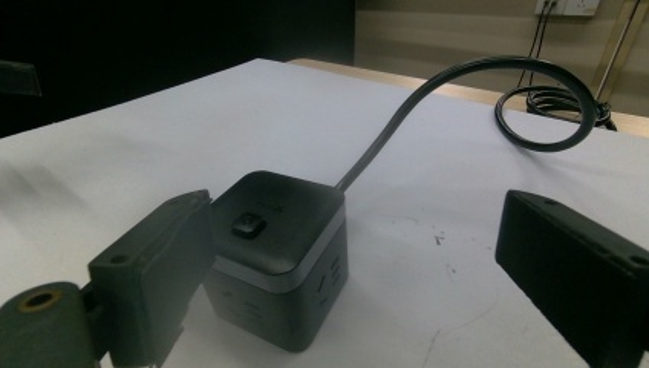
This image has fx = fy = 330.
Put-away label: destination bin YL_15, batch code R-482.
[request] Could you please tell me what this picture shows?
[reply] A dark, cube-shaped power strip with a black cord sits on a white tabletop between the jaws of a gripper.
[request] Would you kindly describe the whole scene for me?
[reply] A black and grey cube-shaped power strip rests on a white table, with dark gripper jaws on either side of it. Its thick cord arches away to a coil near the far right edge of the table. Behind the table there is a dark area on the left and a beige wall on the right.
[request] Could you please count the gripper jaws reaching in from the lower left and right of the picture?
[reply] Two jaws
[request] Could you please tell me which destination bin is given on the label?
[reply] The destination bin is YL_15.
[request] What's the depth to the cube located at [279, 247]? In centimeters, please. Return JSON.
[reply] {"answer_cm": 13.3}
